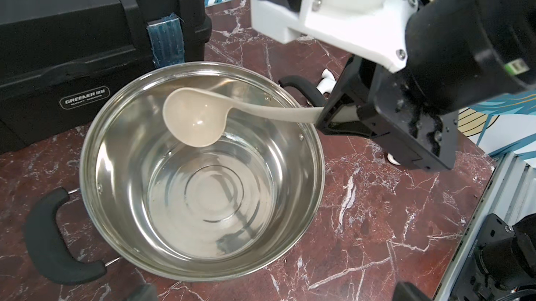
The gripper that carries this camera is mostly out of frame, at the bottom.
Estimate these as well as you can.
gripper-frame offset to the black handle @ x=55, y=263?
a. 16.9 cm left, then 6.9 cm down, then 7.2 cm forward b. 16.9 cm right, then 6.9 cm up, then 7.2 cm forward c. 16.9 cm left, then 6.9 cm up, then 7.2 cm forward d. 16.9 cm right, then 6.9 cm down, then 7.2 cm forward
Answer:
a
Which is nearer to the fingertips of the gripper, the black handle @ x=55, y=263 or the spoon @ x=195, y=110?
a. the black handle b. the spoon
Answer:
a
